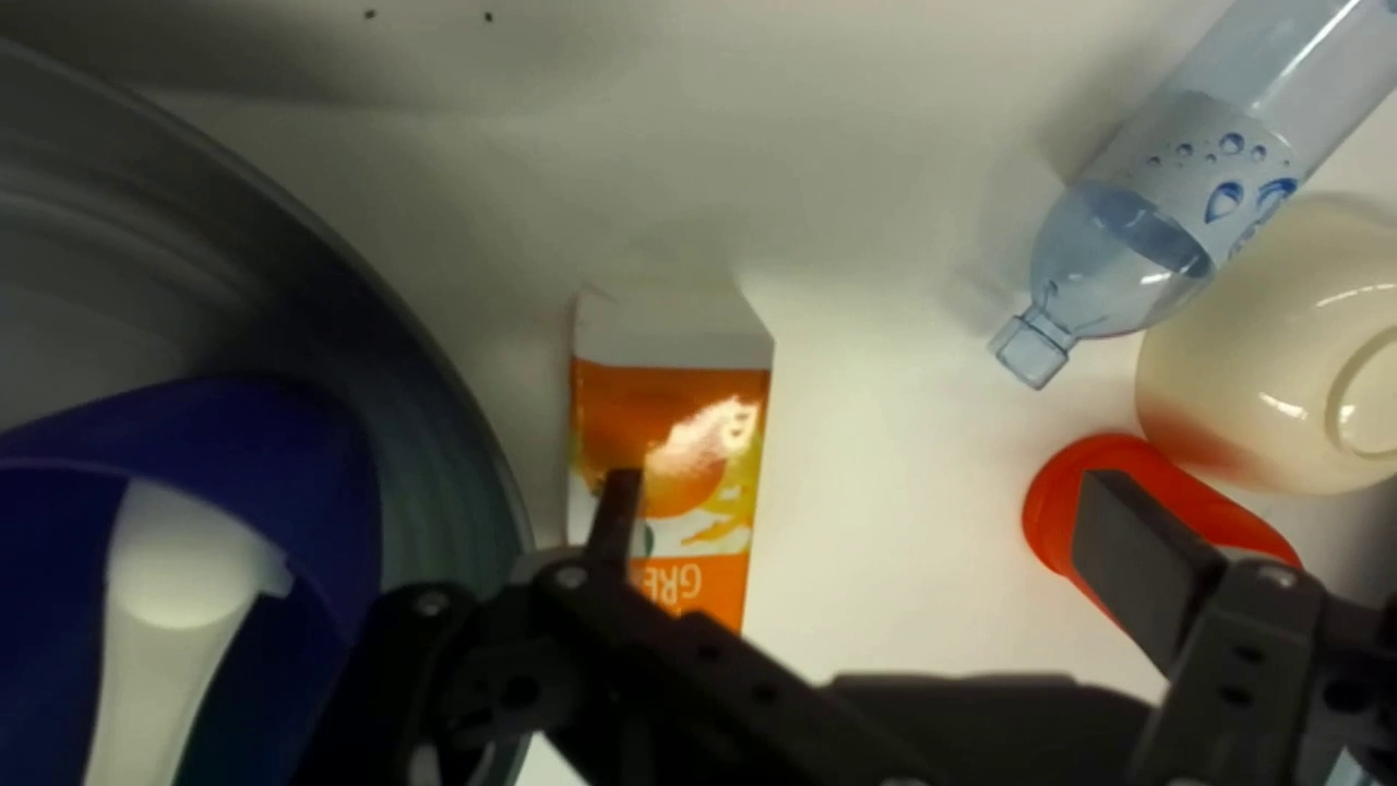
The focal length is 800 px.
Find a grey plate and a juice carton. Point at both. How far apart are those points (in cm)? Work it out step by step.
Grey plate: at (177, 276), depth ≈ 17.1 cm
Juice carton: at (671, 342), depth ≈ 15.5 cm
Difference across the image ≈ 10.7 cm
Depth difference = 17.1 − 15.5 = 1.6 cm
Total distance = √(difference across the image² + depth difference²) = √(10.7² + 1.6²) = 10.8 cm
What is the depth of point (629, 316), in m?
0.16
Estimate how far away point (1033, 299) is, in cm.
19.3
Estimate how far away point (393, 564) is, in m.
0.20
